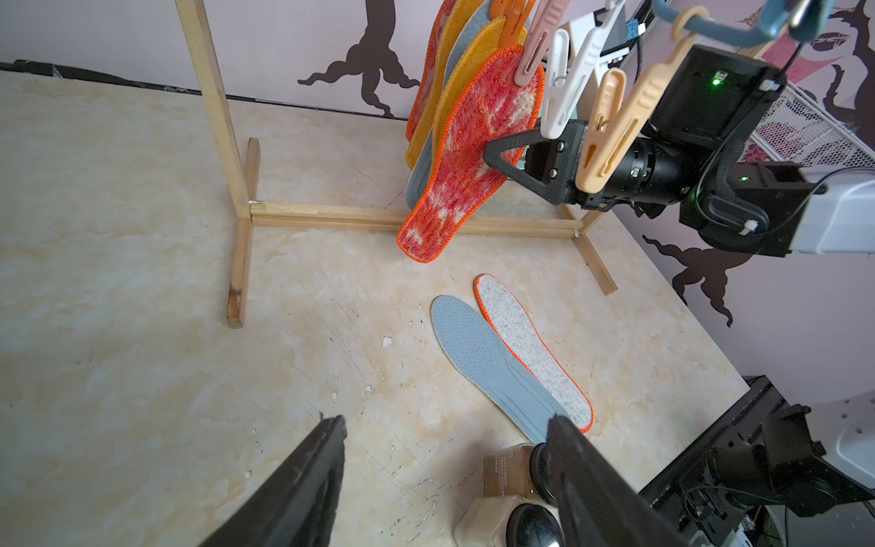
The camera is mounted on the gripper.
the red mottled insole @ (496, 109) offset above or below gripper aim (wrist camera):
Up 0.079 metres
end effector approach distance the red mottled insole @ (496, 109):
0.223 metres
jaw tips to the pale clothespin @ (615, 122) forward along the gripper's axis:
0.172 metres
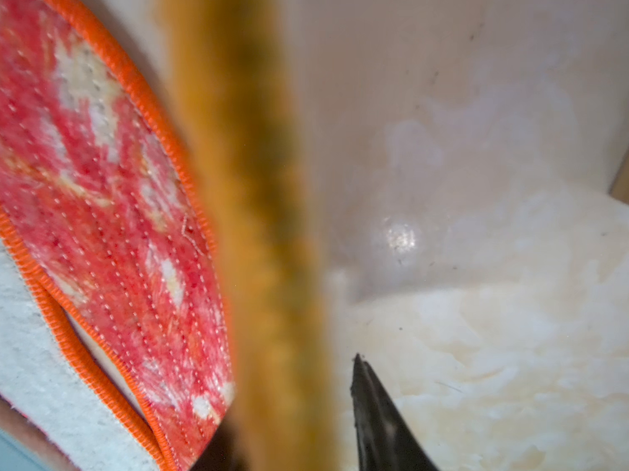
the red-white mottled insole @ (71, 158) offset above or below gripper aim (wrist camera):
Up 0.064 metres
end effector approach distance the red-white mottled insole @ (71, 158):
0.025 metres
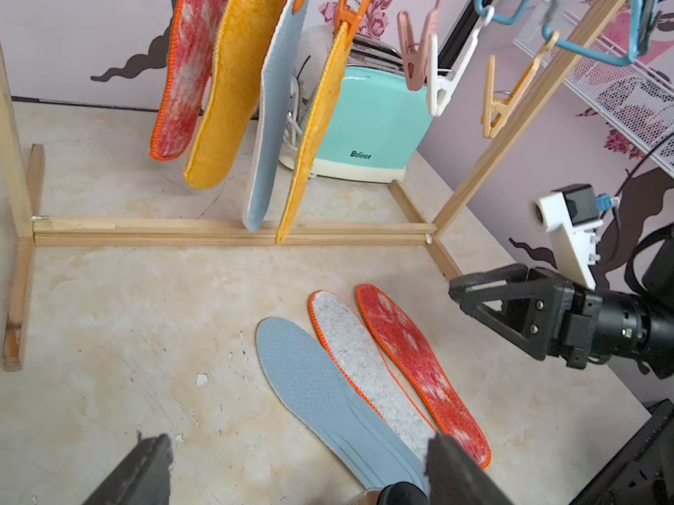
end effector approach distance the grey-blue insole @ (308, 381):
0.257 metres
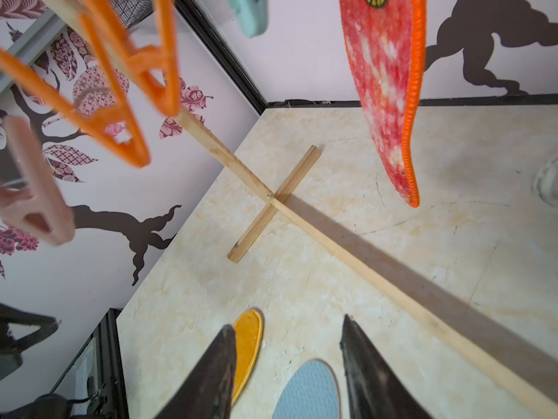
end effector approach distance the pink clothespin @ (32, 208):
0.023 metres
